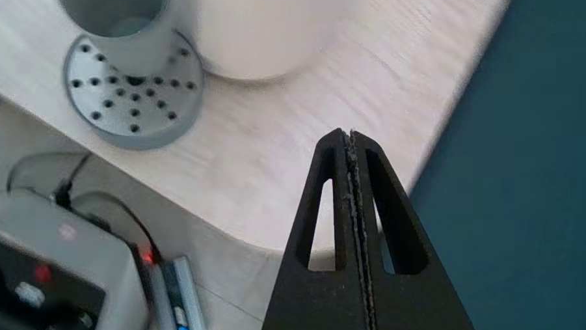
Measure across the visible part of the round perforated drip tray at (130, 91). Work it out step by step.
Physical size ≈ 11.7 cm
Edges: (68, 93), (203, 90)
Size in pixels = √((203 - 68)² + (93 - 90)²) = 135 px
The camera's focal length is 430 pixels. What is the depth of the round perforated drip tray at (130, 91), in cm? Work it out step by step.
Distance = focal length · physical size / size in pixels = 430 · 11.7 / 135 = 37.3 cm
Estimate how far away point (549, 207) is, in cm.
88.5
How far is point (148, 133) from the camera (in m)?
0.383
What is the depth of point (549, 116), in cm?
93.6
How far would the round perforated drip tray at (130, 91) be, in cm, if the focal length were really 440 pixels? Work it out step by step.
Distance = focal length · physical size / size in pixels = 440 · 11.7 / 135 = 38.1 cm
